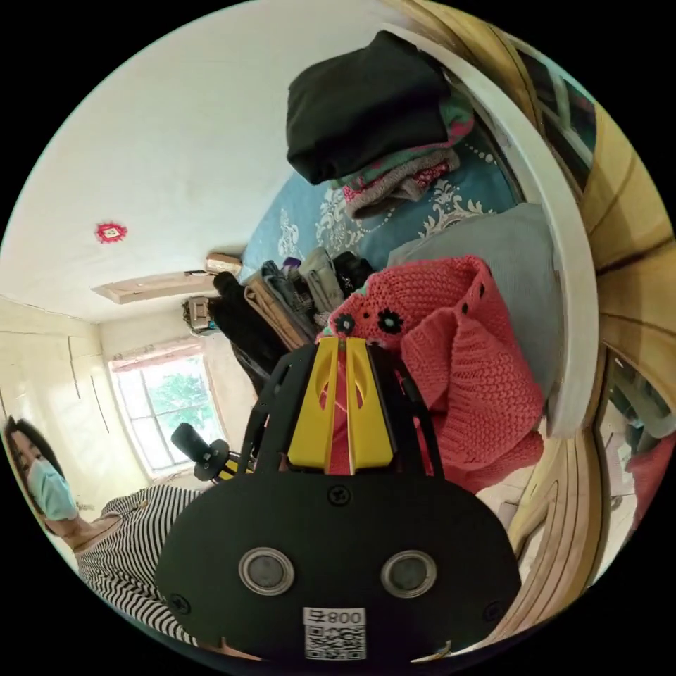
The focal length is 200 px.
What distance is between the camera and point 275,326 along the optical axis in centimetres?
41.0

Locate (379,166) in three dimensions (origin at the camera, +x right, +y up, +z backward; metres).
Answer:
(0.080, 0.369, -0.312)

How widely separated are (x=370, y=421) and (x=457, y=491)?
4.0 cm

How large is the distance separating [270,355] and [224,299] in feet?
0.526

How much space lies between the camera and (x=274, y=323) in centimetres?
41.2

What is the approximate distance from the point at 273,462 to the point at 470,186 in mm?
549

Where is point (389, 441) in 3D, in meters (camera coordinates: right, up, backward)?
(0.017, -0.035, -0.065)

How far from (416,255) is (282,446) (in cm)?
41.6

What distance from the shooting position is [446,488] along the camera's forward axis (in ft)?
0.146

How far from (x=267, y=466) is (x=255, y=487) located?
11 mm

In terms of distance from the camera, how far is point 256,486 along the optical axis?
4.4cm

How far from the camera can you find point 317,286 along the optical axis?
0.448 meters

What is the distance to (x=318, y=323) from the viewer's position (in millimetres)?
441

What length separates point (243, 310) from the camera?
39.0 cm

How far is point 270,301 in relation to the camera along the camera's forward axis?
1.336 ft

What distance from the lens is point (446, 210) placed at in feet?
1.182

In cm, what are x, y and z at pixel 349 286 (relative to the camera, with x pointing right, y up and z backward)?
(2.2, 15.6, -53.6)

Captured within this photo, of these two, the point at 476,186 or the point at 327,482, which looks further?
the point at 476,186

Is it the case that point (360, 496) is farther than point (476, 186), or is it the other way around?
point (476, 186)

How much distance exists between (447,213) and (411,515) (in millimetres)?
525

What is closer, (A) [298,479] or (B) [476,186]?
(A) [298,479]
